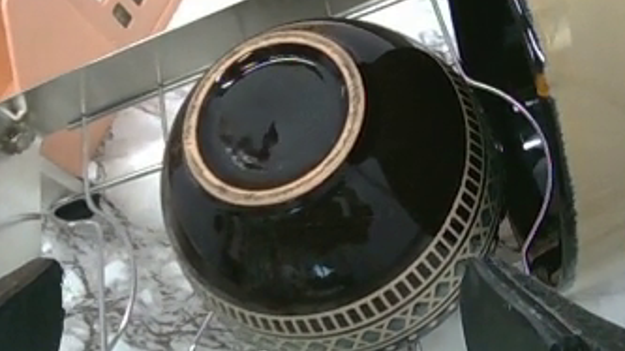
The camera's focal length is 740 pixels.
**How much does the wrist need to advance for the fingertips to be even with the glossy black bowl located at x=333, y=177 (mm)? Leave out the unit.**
39

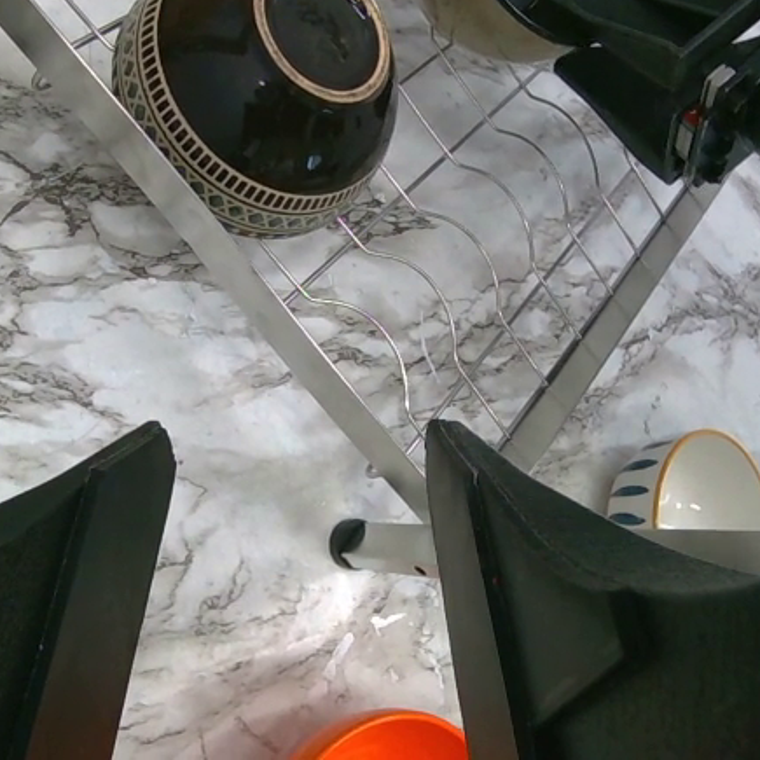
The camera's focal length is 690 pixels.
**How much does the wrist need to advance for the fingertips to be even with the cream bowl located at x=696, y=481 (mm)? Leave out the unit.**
121

